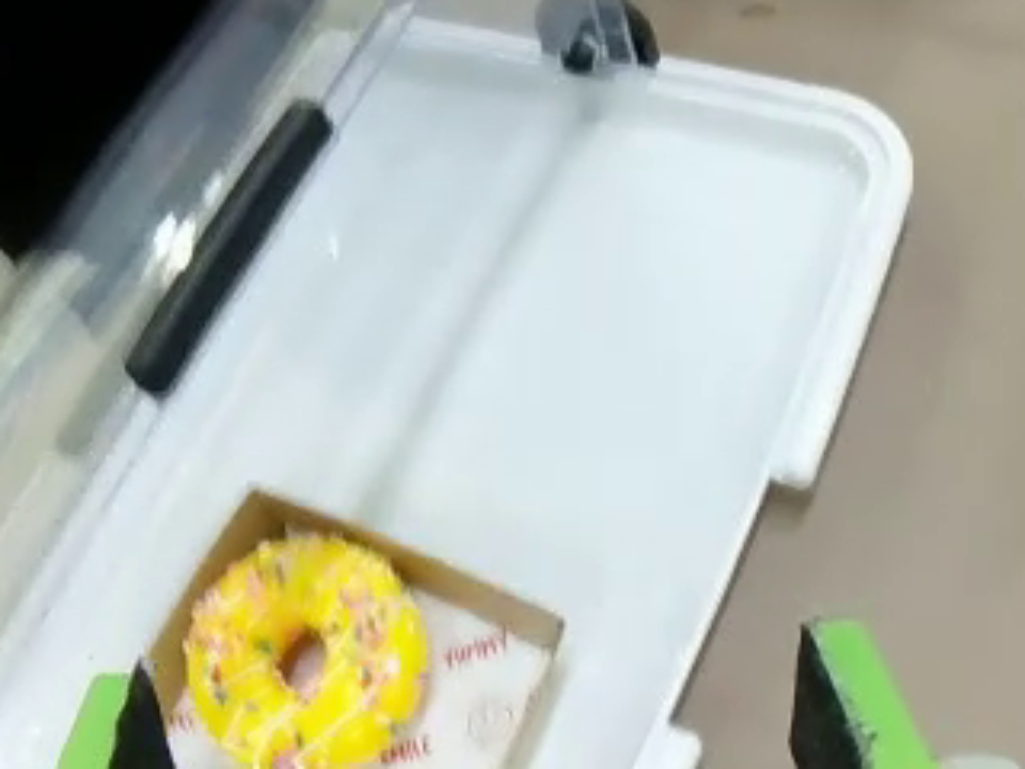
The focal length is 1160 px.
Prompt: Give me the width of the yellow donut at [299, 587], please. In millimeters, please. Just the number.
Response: 89

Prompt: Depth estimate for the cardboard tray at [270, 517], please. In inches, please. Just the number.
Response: 17.8

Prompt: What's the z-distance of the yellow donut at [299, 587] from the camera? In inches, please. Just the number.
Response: 16.5

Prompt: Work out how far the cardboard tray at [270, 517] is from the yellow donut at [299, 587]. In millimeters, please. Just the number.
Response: 42

